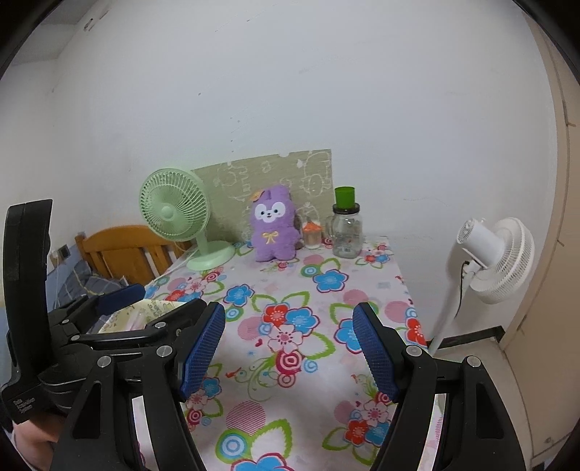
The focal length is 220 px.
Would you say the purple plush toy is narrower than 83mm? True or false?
false

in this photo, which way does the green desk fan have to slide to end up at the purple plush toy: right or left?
right

